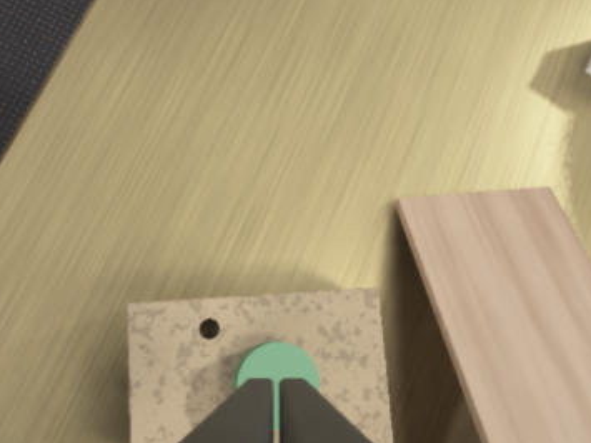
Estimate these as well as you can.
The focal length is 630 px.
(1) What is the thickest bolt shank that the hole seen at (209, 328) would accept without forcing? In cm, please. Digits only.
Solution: 0.6
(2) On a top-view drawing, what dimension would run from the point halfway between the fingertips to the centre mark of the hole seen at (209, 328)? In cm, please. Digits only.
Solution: 1.6
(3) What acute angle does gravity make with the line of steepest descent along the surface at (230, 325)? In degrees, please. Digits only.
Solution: 90
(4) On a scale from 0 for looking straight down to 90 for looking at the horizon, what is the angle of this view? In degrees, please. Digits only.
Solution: 15
